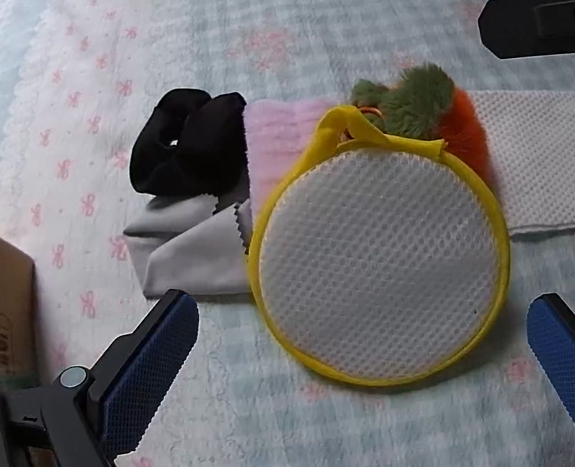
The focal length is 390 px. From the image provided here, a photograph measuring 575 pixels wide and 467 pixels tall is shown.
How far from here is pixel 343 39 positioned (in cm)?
25.0

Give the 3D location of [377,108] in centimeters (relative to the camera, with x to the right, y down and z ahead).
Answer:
(4.0, -5.6, 16.7)

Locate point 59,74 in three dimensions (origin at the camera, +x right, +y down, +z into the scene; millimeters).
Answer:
(-200, -122, 273)

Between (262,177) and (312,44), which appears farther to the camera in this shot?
(312,44)

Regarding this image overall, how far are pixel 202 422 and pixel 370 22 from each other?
279 millimetres

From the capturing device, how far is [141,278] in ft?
0.675

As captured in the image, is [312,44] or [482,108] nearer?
[482,108]

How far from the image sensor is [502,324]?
0.172 meters

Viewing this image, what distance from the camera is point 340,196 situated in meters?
0.148

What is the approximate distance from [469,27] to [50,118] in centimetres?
33.1

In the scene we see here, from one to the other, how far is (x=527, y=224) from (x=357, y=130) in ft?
0.383

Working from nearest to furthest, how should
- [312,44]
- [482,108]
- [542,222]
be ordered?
[542,222]
[482,108]
[312,44]

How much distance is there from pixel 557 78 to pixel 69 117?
14.31 inches

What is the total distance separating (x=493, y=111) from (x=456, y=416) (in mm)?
181

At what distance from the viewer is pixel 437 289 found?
150mm

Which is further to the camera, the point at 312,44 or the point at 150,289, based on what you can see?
the point at 312,44

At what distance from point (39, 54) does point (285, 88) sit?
25.3 cm

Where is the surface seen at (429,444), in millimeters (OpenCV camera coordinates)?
(61, 102, 158)

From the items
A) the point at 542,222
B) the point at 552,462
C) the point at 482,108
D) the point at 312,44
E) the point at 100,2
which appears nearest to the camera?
the point at 552,462

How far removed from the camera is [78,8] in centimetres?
30.3

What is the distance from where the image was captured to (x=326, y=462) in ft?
0.534

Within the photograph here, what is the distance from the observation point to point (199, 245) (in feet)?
0.638

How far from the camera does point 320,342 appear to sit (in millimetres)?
165
